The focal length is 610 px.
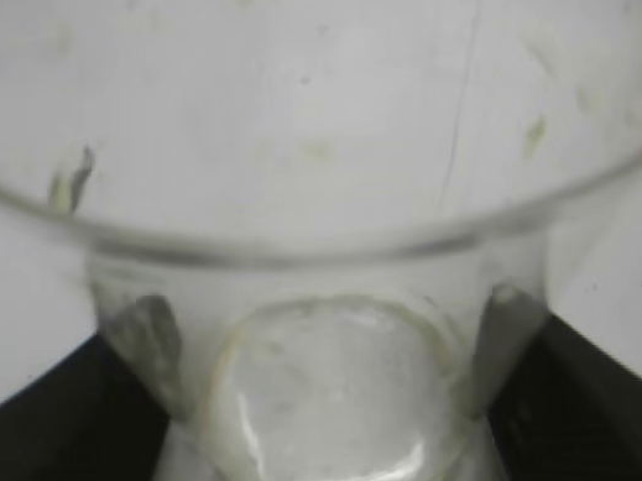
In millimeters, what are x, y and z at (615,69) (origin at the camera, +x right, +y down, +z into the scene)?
(104, -60, 211)

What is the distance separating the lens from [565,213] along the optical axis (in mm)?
165

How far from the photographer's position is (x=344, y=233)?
0.559 feet

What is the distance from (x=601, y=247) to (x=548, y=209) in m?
0.026

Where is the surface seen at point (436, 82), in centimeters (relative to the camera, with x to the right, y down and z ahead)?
(4.2, -5.8, 21.9)

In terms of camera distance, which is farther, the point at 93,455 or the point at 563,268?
the point at 563,268

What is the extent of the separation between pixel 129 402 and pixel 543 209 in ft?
0.396

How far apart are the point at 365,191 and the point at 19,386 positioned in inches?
4.05

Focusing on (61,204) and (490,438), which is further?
(61,204)

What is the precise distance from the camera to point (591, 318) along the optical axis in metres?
0.131

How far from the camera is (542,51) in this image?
22.4 cm

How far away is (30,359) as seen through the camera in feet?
0.437

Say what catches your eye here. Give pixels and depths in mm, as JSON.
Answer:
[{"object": "cup", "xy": [323, 187], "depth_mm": 186}]

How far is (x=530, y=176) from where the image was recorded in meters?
0.179

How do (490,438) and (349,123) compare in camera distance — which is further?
(349,123)

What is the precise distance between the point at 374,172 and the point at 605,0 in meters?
0.135

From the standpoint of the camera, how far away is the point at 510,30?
0.237 m

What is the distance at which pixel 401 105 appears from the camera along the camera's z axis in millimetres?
212
